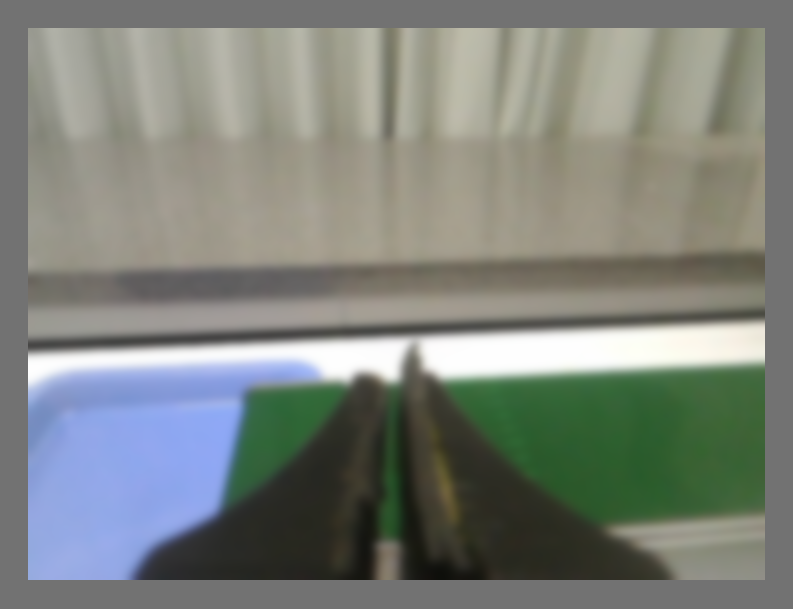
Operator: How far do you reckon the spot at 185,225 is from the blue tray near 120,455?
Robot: 12.3 in
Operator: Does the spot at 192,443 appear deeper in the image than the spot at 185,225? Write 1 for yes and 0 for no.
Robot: 0
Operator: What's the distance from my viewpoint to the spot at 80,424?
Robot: 20.1 in
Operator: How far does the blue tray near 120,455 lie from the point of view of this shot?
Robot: 18.7 in
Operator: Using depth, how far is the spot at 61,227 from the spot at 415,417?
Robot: 28.4 in
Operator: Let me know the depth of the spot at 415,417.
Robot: 3.8 in
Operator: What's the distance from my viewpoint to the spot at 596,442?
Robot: 15.6 in
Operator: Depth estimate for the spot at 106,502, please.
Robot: 16.9 in
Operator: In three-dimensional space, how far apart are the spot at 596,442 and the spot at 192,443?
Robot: 12.9 in
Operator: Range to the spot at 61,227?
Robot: 27.0 in
